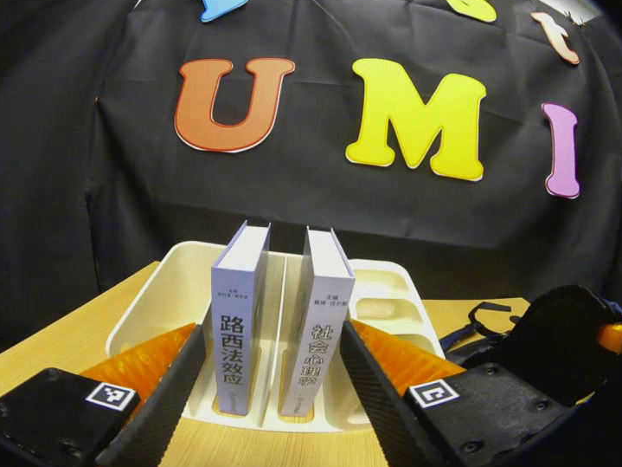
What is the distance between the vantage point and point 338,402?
0.273 metres

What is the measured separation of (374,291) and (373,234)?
0.959 ft

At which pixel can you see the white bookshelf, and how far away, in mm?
(151, 295), 282 mm

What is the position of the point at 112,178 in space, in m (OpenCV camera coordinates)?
(-0.560, -0.171, 0.615)

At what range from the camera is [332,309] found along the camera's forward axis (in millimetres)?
212

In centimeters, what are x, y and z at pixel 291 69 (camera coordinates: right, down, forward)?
(-3.3, -44.8, 55.6)

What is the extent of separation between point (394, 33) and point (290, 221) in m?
0.623

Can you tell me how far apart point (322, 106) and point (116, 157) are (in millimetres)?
583

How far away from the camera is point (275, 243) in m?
0.649

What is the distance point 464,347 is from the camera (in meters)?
0.387

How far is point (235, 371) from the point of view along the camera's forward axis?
0.225 m

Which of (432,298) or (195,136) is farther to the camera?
(432,298)

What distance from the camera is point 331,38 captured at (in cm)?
52.8

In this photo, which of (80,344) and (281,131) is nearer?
(80,344)

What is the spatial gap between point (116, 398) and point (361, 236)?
0.600 meters

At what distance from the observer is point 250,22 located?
20.74 inches

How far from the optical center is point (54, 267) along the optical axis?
0.526 meters
